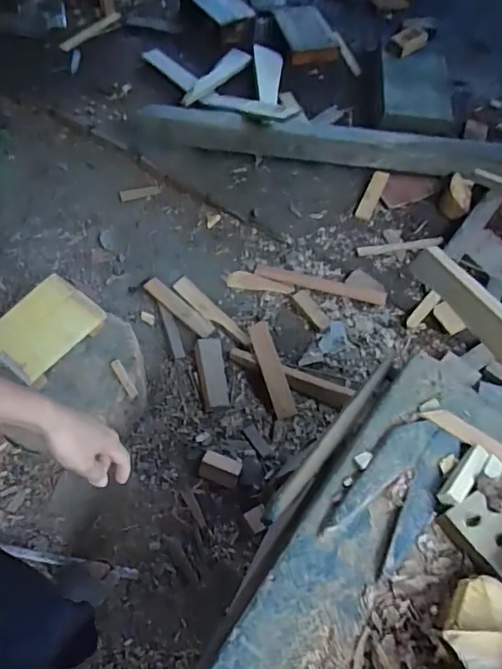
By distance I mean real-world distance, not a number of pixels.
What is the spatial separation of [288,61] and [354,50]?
26.5cm

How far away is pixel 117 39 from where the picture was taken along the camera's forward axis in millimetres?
2109

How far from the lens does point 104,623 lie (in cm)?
110.9

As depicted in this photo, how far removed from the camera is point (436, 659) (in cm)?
58.0

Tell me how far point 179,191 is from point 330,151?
52.0 centimetres

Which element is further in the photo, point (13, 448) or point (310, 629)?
point (13, 448)

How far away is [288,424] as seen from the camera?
56.35 inches

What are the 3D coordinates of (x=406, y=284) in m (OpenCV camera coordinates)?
(0.465, -0.146, 1.622)

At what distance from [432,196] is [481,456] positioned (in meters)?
1.291

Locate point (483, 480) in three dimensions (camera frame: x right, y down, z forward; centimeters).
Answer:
(29.9, 19.1, 68.4)

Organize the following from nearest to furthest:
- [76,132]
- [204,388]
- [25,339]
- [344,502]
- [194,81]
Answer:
1. [344,502]
2. [25,339]
3. [204,388]
4. [76,132]
5. [194,81]

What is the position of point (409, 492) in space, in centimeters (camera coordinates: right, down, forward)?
(20.7, 20.9, 68.5)

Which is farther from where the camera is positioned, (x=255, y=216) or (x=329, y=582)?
(x=255, y=216)

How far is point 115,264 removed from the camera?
5.541 feet

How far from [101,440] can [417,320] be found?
4.051 feet

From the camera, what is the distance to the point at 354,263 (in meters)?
1.675

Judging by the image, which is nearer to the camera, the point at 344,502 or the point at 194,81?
the point at 344,502

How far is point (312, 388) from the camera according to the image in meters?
1.482

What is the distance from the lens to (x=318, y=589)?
2.047 feet

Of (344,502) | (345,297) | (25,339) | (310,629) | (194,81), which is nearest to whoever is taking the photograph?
(310,629)

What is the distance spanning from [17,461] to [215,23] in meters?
1.932

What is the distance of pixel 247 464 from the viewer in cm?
133.9

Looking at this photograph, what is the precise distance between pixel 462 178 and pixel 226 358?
995 millimetres
